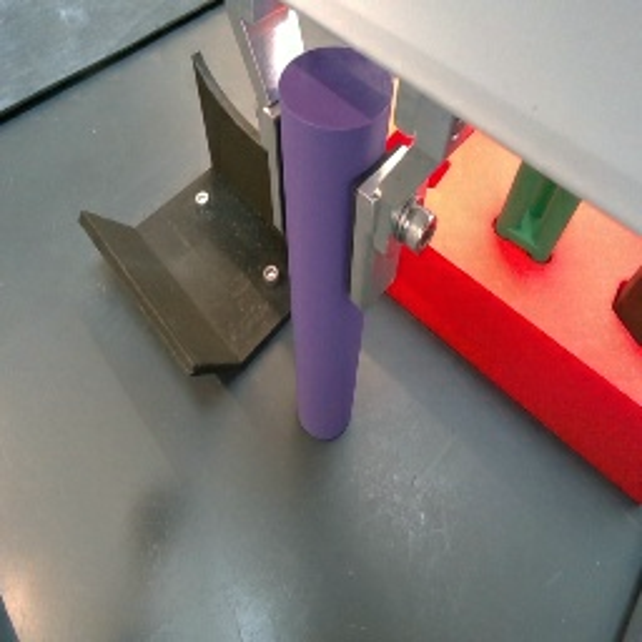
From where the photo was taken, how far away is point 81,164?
31.7cm

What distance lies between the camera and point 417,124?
100 mm

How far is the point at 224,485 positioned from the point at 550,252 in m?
0.199

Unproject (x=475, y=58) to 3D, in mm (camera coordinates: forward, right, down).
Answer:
(68, 28, -35)

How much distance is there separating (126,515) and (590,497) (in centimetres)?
24.8

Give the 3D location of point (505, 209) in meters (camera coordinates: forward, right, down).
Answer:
(0.213, 0.105, -0.046)

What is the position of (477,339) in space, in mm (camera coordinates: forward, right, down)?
(228, 96, 8)

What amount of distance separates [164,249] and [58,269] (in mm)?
75

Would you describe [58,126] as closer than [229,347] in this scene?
No

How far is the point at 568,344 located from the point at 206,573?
197 millimetres

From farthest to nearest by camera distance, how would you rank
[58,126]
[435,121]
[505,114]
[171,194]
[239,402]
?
[58,126] > [171,194] > [239,402] > [435,121] > [505,114]

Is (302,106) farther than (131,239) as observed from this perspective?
No

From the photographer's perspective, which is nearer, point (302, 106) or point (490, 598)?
point (302, 106)

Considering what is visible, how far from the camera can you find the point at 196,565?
0.194 meters

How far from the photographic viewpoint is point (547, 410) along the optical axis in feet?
0.712

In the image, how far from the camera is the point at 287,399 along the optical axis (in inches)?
9.12

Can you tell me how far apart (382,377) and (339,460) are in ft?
0.155

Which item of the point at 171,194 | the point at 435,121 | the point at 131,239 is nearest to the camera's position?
the point at 435,121

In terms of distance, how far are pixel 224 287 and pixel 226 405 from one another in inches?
2.39

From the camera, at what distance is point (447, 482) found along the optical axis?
212mm

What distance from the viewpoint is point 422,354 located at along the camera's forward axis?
0.245 metres

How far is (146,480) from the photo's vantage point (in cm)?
21.1

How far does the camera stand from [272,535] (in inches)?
7.88
